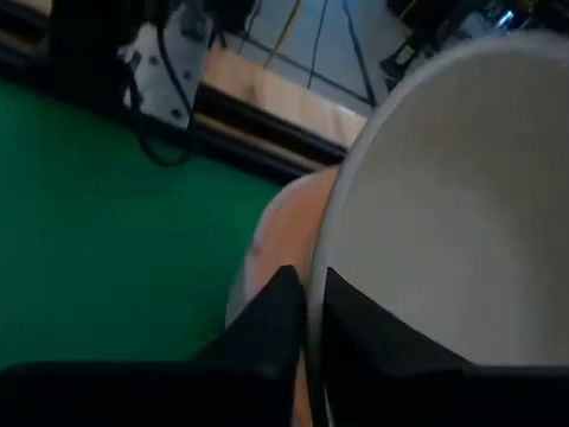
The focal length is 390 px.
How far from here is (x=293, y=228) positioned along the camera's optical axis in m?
0.172

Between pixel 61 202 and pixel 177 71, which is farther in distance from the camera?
pixel 177 71

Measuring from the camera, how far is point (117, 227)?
0.232 metres

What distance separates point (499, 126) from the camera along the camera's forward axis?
14.1 cm

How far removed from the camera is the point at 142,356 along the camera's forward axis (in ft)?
0.648

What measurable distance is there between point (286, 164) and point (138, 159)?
0.409 ft

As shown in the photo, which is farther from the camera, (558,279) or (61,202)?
(61,202)

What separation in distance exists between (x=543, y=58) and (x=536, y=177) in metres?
0.047

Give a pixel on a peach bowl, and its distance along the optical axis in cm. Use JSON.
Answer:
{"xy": [281, 231], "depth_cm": 17.0}

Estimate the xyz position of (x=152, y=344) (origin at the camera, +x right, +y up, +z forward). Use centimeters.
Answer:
(-7.2, -7.1, 20.3)

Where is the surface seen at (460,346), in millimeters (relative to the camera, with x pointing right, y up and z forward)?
(69, -52, 153)

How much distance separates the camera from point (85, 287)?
0.664 ft

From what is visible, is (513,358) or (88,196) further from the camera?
(88,196)

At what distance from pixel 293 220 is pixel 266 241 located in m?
0.017

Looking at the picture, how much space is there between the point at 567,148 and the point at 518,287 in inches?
2.25

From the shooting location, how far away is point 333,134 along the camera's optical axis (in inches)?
16.72

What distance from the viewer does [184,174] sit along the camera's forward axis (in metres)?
0.285

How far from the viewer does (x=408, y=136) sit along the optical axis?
0.126 m
